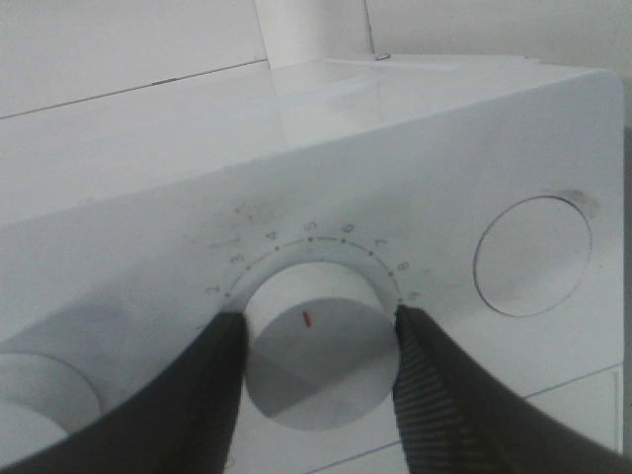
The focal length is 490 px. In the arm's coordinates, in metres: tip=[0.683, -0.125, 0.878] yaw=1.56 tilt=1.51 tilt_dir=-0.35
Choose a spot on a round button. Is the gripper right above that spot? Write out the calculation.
Round button: at (533, 255)
Spot straight below the gripper: (317, 345)
Gap right in the picture ≈ -0.010 m, after correcting for the viewing angle (in raw pixels, the point is right of the landing spot)
Gap up in the picture ≈ -0.011 m, after correcting for the viewing angle (in raw pixels, the point is above the landing spot)
Picture right, in the arm's axes = (cos(yaw), sin(yaw)) = (cos(1.56), sin(1.56)) = (0.011, 1.000)
Picture up, in the arm's axes = (-sin(yaw), cos(yaw)) = (-1.000, 0.011)
Move = gap right · picture right + gap up · picture up = -0.010 · (0.011, 1.000) + (-0.011) · (-1.000, 0.011) = (0.011, -0.010) m
New position = tip + move = (0.683, -0.125) + (0.011, -0.010) = (0.694, -0.135) m
Length of the move = √(0.011² + (-0.010)²) = 0.015 m
Lined up (within 0.02 m)? 0.015 < 0.02, so yes
